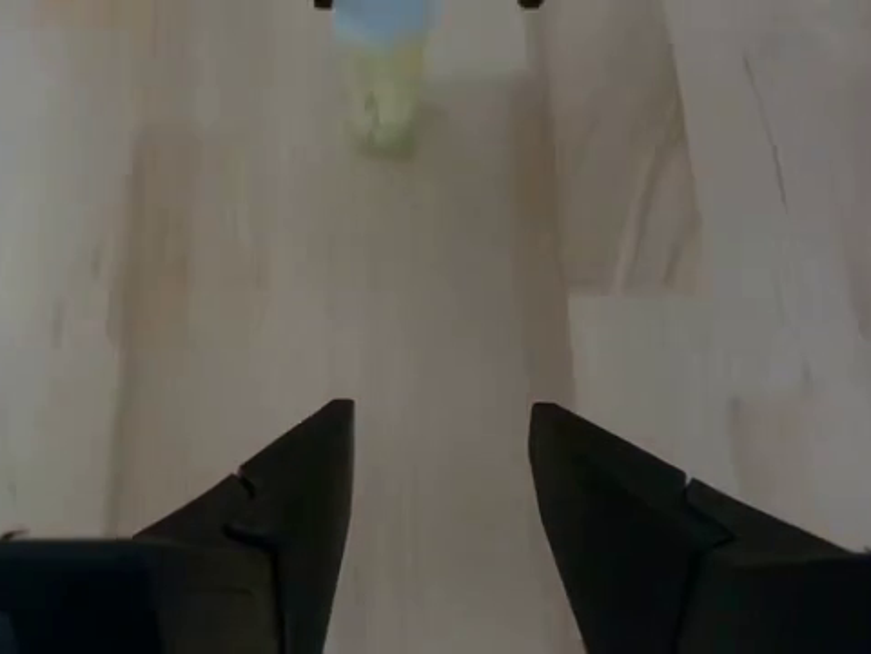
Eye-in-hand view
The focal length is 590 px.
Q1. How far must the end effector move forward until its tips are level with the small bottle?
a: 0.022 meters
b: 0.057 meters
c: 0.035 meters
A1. b

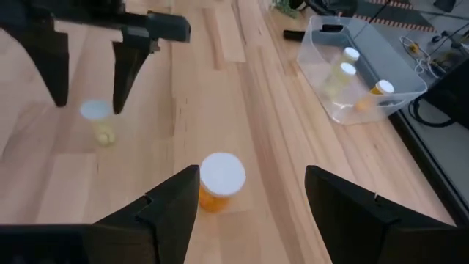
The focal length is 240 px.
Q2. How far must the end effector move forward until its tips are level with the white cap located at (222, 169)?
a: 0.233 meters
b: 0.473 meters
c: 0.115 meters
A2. c

